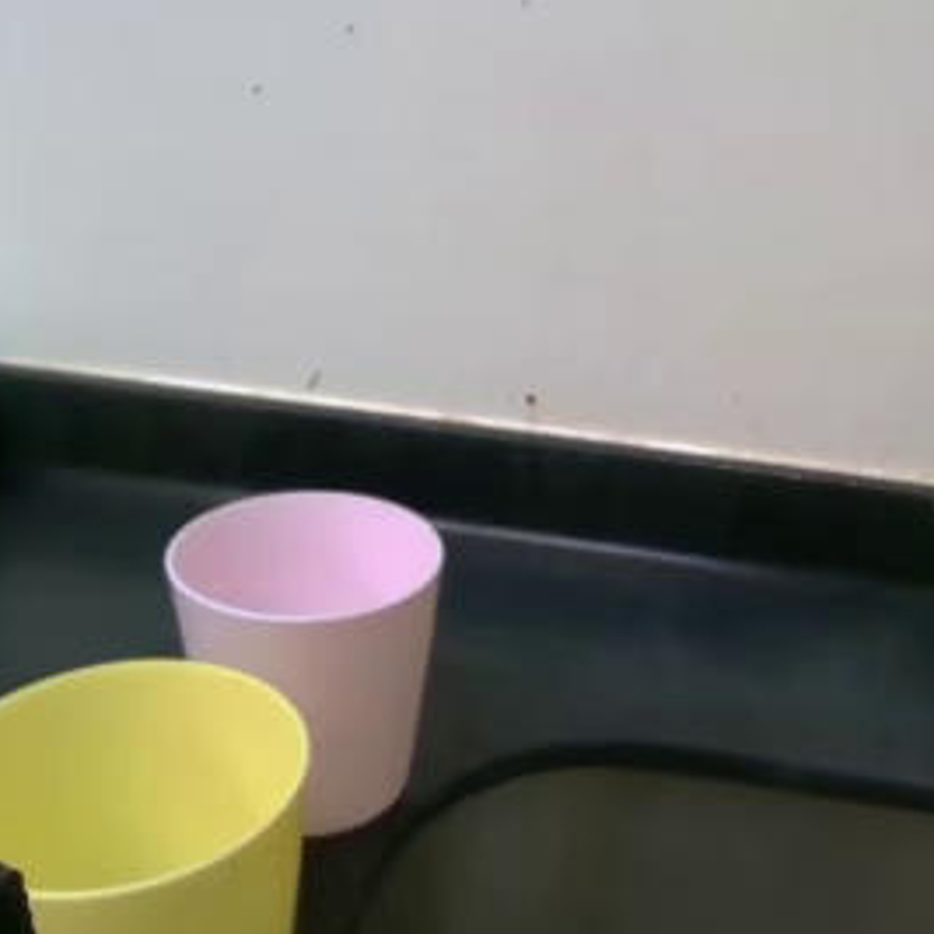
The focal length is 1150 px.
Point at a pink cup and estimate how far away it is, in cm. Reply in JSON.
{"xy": [306, 568], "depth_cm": 35.6}
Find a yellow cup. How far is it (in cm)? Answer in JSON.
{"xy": [120, 781], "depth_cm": 27.1}
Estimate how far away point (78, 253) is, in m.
0.50
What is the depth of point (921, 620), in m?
0.48
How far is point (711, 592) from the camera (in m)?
0.49
